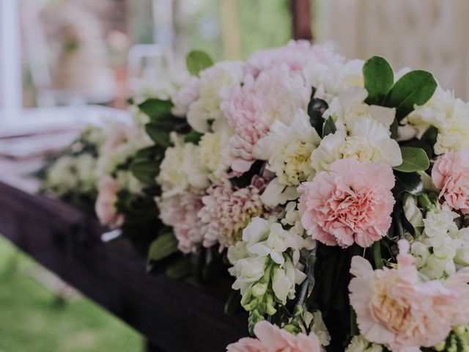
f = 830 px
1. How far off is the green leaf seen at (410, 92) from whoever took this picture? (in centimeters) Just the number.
65.7
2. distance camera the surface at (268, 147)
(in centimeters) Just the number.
64.0
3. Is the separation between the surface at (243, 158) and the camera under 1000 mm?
yes
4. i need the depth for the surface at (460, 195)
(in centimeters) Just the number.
61.3
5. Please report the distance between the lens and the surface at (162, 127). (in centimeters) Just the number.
80.1
